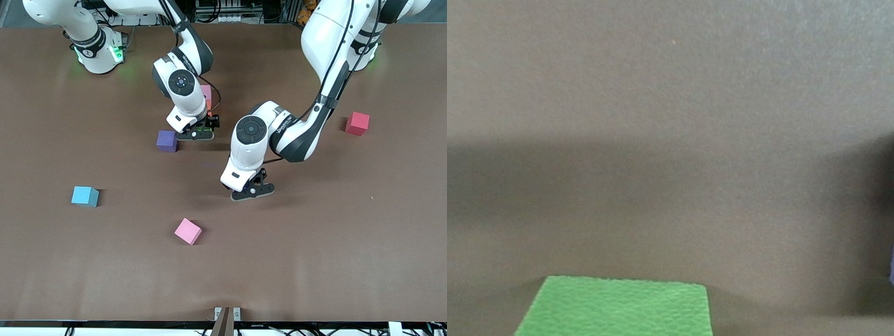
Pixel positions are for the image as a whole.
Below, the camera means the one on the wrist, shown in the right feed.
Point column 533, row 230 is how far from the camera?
17.9 cm
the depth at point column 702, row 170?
17.6 cm
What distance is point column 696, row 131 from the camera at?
17.3 cm
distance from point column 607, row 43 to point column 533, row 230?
7.4 cm
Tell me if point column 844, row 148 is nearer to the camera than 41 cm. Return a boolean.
true
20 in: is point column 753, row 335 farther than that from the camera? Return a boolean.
false
